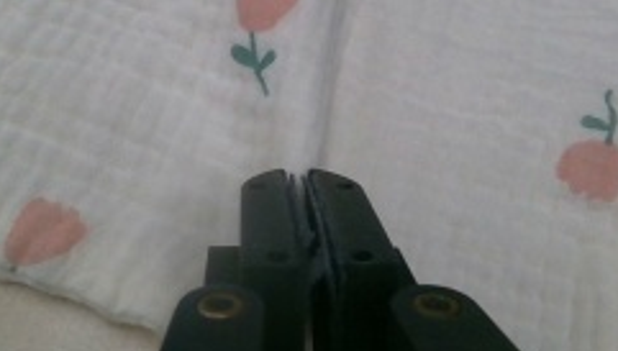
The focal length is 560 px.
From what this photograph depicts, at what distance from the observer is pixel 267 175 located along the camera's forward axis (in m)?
0.11

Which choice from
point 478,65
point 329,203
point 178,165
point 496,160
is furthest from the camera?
point 478,65

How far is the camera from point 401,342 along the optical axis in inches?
2.75

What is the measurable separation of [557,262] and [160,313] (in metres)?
0.09

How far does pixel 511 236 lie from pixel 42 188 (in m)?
0.11

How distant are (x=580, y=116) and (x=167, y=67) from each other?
11.9 centimetres

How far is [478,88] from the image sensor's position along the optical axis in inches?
6.66

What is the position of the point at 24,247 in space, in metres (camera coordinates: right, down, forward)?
(-0.059, 0.015, 0.110)

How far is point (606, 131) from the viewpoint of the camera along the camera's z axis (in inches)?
6.58

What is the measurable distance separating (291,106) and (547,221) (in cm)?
6.9

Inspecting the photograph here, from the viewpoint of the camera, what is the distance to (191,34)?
0.16 m

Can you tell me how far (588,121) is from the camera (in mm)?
169

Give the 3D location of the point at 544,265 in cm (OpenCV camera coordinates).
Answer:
(5.3, 2.1, 13.4)

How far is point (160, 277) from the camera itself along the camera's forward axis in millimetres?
111

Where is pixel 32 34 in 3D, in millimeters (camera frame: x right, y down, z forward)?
(-76, -39, 145)

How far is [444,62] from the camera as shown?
17.1 centimetres

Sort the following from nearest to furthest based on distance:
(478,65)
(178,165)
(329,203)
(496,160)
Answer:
(329,203)
(178,165)
(496,160)
(478,65)

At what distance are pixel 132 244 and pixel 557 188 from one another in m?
0.11

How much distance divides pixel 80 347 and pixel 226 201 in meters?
0.04

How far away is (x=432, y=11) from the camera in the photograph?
0.18 m

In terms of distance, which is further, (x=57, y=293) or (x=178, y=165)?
(x=178, y=165)

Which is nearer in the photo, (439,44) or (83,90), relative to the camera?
(83,90)
